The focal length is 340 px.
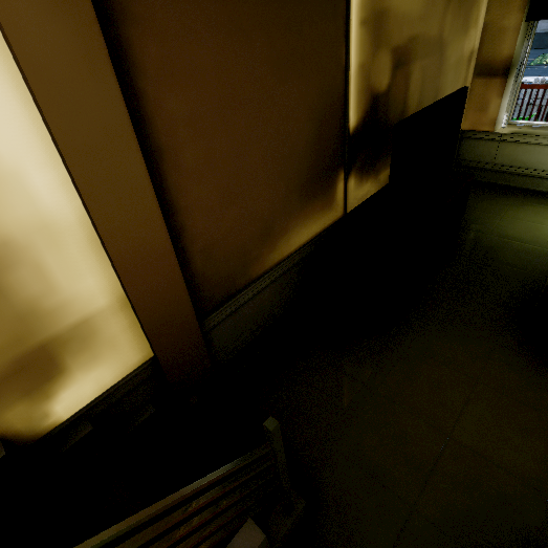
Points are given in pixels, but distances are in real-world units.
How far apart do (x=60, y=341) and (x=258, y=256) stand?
1271mm

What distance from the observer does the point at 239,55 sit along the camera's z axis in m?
1.67

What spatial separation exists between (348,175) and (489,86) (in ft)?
9.44

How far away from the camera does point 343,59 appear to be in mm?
2278

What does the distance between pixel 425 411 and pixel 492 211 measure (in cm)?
306

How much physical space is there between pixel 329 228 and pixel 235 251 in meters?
1.06

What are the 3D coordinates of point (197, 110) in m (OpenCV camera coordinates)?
(-0.38, -0.81, 1.61)

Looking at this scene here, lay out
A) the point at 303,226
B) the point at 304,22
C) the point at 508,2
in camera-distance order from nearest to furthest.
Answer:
the point at 304,22 < the point at 303,226 < the point at 508,2

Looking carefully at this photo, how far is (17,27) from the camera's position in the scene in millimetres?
1006

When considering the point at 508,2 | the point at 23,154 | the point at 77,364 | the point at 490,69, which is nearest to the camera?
the point at 23,154

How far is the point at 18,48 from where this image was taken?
3.36 ft

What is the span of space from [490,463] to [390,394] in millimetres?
636

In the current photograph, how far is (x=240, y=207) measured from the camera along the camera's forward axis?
2055mm

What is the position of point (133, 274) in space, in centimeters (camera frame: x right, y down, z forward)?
(-68, 0, 162)

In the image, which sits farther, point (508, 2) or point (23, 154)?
point (508, 2)

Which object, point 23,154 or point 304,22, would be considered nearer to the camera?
point 23,154

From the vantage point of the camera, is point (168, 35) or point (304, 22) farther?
point (304, 22)

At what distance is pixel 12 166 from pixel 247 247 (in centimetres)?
133

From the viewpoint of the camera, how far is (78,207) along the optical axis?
53.9 inches

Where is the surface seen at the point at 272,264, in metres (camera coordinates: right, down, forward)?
(-0.01, -0.08, 2.51)

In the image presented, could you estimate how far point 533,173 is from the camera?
14.2 ft

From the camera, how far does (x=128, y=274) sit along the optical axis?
159 cm

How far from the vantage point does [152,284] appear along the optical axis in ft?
5.63
